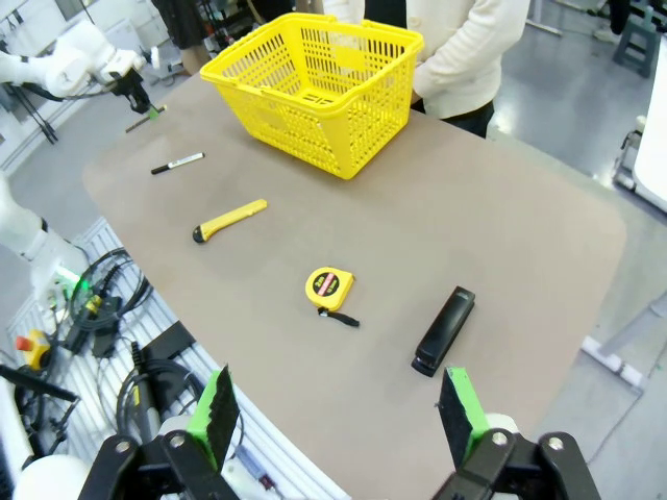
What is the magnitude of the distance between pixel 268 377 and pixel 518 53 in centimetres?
282.7

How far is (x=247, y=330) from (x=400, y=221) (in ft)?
0.944

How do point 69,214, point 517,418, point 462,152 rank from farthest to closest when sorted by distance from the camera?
point 69,214, point 462,152, point 517,418

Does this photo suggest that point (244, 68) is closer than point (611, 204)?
Yes

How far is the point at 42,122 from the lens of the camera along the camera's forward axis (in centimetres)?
301.4

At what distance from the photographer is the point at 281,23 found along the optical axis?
0.686 meters

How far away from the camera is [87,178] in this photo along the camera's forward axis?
2.825ft

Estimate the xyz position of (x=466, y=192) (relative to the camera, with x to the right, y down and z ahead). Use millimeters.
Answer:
(217, -112, 589)

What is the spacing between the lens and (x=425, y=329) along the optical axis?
0.489 metres

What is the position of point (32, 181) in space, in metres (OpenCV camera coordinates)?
(-2.942, -0.769, 2.806)

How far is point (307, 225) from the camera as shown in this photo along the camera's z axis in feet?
2.026

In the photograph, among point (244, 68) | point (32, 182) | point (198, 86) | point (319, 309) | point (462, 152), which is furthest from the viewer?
point (32, 182)

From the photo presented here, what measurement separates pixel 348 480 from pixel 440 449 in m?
0.117

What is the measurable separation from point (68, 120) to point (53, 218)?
5.634 ft

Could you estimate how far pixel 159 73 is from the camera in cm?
288.2

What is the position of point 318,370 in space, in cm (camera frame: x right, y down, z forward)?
(-2.1, 14.6, 48.9)

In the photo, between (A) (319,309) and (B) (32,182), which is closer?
(A) (319,309)

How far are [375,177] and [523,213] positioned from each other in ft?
0.843

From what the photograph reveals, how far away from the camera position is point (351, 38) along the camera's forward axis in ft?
2.078

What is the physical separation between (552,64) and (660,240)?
5.036ft

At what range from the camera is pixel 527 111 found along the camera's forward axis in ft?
6.309

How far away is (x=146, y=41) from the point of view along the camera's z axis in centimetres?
329.5

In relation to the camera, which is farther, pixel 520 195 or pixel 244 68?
pixel 244 68
